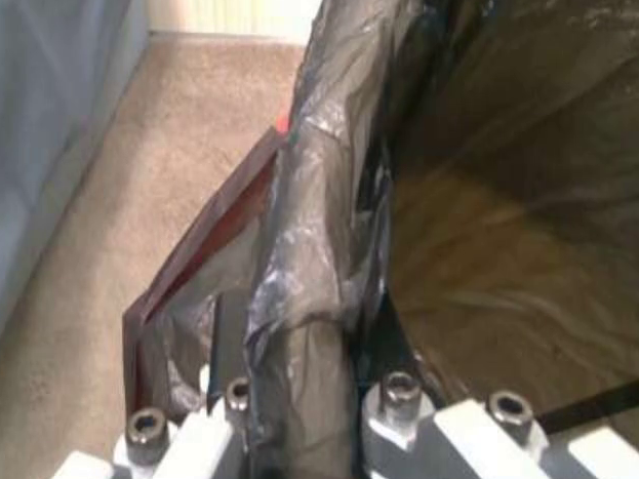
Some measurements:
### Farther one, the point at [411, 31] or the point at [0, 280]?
The point at [0, 280]

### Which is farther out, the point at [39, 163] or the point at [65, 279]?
The point at [65, 279]

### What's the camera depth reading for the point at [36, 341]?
19.8 in

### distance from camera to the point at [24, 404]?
18.1 in

